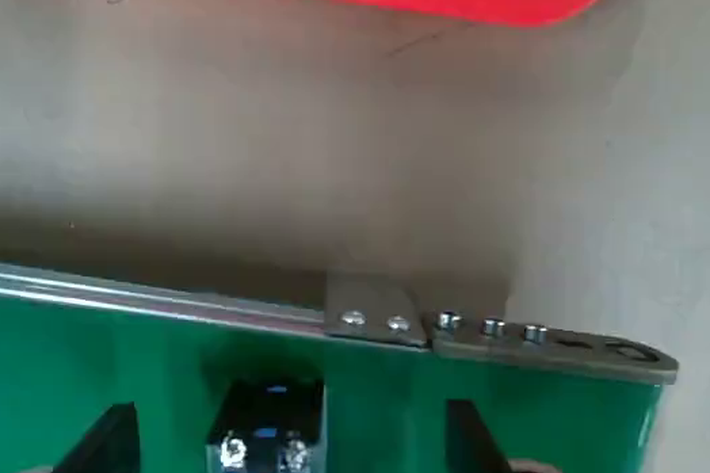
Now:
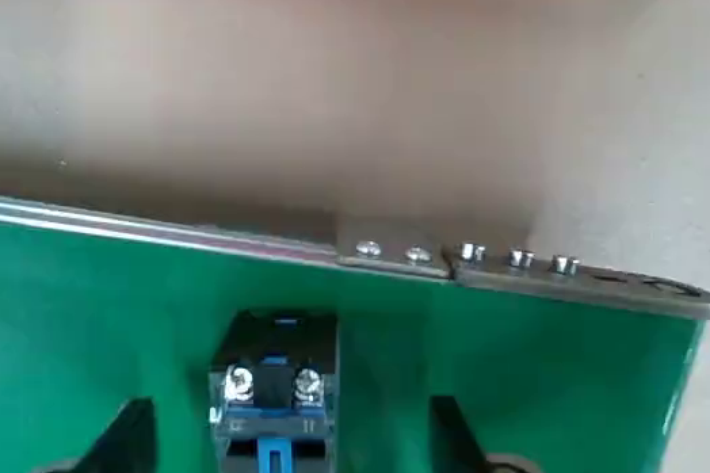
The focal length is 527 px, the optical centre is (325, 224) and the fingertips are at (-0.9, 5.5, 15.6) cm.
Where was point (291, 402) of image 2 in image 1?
[280, 469]
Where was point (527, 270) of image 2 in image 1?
[499, 338]
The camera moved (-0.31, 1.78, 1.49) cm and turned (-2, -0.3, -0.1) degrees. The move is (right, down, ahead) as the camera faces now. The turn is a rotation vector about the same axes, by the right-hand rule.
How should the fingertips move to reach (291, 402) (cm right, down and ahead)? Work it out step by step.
Match in image 1: (280, 469)
Lens distortion: small
With the camera's turn undone = (280, 469) rotated by (2, 0.3, 0.1) degrees = (283, 447)
Disparity in y = 447 - 402 = 45 px
Pixels from centre = 447 - 224 = 223 px
Depth = (focal length · move down - pixels from centre · move ahead) / disparity = (527 · 1.78 - 223 · 1.49) / 45 = (938.06 - 332.27) / 45 = 605.79 / 45 = 13.5 cm
Right of the camera = (x - centre x) · depth / focal length = (291 - 325) · 13.5 / 527 = -0.9 cm
Down from the camera = (y - centre y) · depth / focal length = (402 - 224) · 13.5 / 527 = 4.6 cm
From the fingertips = (right, down, depth) - fingertips = (-0.9, 4.6, 13.5) - (-0.9, 5.5, 15.6) = (0.0, -0.9, -2.1) cm
Between the fingers? maybe
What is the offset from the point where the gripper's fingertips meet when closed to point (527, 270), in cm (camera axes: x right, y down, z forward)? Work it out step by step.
Match in image 1: (499, 338)
Lens distortion: small
With the camera's turn undone = (499, 338) rotated by (2, 0.3, 0.1) degrees = (501, 319)
Disparity in y = 319 - 270 = 49 px
Pixels from centre = 319 - 224 = 95 px
Depth = (focal length · move down - pixels from centre · move ahead) / disparity = (527 · 1.78 - 95 · 1.49) / 49 = (938.06 - 141.55) / 49 = 796.51 / 49 = 16.3 cm
Right of the camera = (x - centre x) · depth / focal length = (527 - 325) · 16.3 / 527 = 6.2 cm
Down from the camera = (y - centre y) · depth / focal length = (270 - 224) · 16.3 / 527 = 1.4 cm
From the fingertips = (right, down, depth) - fingertips = (6.2, 1.4, 16.3) - (-0.9, 5.5, 15.6) = (7.1, -4.1, 0.7) cm
Between the fingers? no
